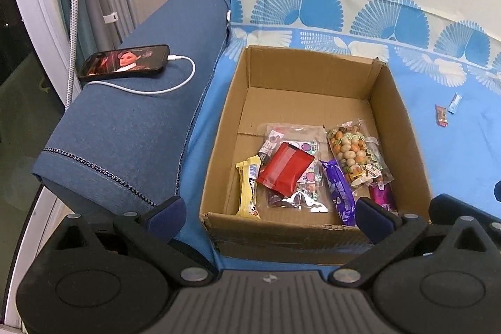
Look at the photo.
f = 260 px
If I want to set a napkin beside the purple bar at (339, 192) on the side away from the yellow bar at (248, 187), which side of the purple bar at (339, 192) is that in the image, left or right?

right

Poking the red packet at (284, 170) so it drifts away from the pink tube: left or right side, as the camera sees it?

right

If objects were handed over in order from the top of the image to the bottom, which of the yellow bar at (248, 187) or the phone would be handed over last?

the yellow bar

To crop away whatever lies beyond the pink tube, on the side opposite the yellow bar at (248, 187), which edge of the image would you trim, right or left?

right

Which direction, left or right, is a sideways-moving arm going if it passes over the purple bar at (339, 192) before the phone?

left

Which way would a fan aimed from the phone at the red packet at (284, 170) push the air, left or right as seen by the camera?

right

